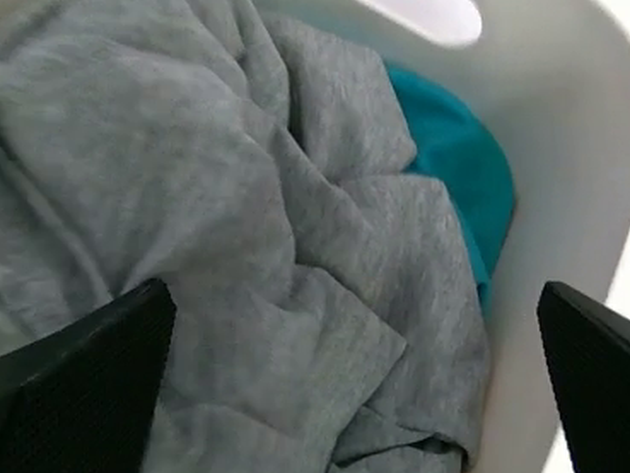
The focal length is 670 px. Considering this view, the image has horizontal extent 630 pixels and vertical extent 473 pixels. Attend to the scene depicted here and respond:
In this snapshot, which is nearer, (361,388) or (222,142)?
(222,142)

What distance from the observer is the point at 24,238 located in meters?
0.140

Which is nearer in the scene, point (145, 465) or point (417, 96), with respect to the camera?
point (145, 465)

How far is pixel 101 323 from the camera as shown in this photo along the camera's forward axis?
0.387 feet

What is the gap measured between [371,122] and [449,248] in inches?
1.85

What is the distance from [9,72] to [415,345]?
13.0 cm

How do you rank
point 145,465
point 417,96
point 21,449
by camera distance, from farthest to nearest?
point 417,96, point 145,465, point 21,449

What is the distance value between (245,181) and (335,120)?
6.1cm

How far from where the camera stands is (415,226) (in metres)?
0.203

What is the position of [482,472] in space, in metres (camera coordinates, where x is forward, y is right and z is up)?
(0.189, 0.048, -0.067)

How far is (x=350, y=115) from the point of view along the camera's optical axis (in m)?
0.208

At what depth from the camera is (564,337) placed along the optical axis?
0.130m

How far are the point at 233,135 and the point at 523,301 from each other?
0.116 m

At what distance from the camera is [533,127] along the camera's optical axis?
23.9 centimetres

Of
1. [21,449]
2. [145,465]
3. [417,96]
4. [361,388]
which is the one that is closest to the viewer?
[21,449]

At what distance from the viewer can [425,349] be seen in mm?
201

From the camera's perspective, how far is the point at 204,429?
0.150 m

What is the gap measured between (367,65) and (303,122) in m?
0.035

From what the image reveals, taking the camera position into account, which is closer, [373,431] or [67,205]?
[67,205]

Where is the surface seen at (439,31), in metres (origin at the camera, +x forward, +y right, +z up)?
(0.233, 0.045, 0.073)

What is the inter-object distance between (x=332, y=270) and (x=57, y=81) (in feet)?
0.284

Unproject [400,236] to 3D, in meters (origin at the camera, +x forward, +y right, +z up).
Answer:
(0.200, 0.026, 0.000)

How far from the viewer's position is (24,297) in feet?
0.446
